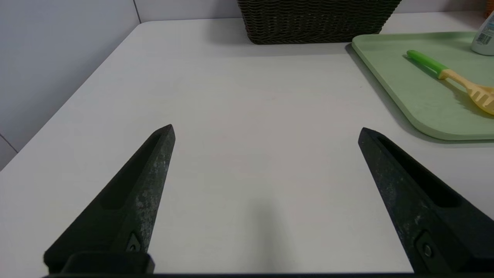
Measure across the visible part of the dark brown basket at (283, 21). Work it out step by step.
Real span: about 23.6 cm
Edge pixels: (244, 22), (385, 22)
Span in pixels = 385 - 244 = 141 px
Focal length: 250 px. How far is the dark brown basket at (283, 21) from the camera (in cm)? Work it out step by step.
Depth = focal length * real span / span in pixels = 250 * 23.6 / 141 = 41.8 cm
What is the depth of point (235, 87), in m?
0.341
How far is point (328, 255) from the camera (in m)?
0.172
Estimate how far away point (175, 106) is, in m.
0.312
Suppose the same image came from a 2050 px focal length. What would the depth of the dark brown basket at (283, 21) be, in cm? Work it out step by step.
Depth = focal length * real span / span in pixels = 2050 * 23.6 / 141 = 343.1 cm
